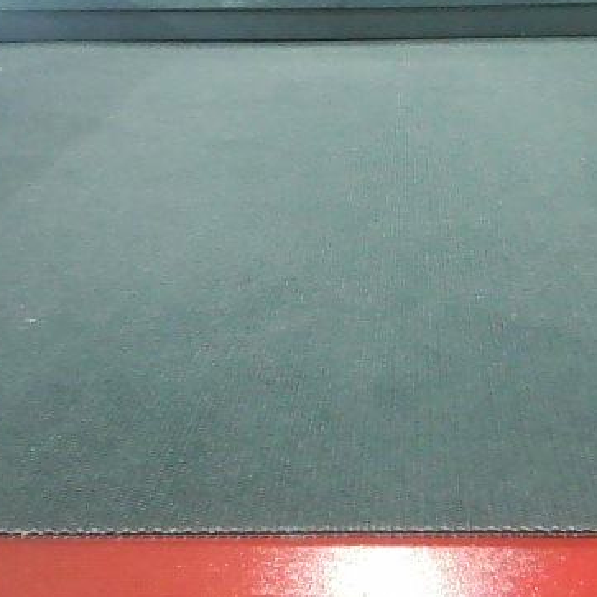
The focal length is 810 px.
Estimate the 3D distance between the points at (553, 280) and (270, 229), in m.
0.185
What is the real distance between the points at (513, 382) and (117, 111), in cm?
59.7
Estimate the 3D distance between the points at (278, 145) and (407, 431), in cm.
42.2
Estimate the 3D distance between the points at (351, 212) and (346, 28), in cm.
60.5
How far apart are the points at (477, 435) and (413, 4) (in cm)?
84.2
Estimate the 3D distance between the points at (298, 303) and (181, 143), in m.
0.334
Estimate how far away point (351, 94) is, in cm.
83.8
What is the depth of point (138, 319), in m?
0.397
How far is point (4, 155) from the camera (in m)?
0.675
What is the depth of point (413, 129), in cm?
72.5
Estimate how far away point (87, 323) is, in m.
0.396
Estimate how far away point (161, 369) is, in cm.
35.5
